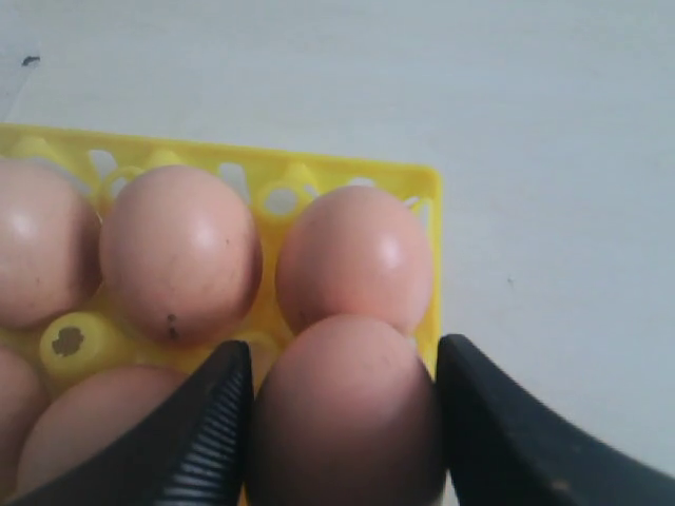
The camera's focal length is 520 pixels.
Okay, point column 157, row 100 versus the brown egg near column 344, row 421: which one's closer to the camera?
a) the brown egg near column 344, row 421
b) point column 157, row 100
a
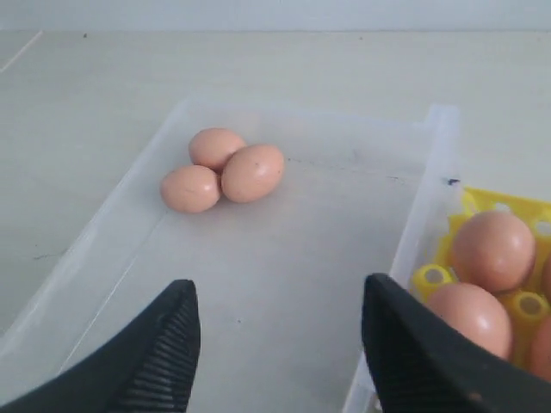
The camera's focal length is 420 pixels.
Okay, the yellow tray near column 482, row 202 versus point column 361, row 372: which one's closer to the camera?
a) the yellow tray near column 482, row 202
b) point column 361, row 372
b
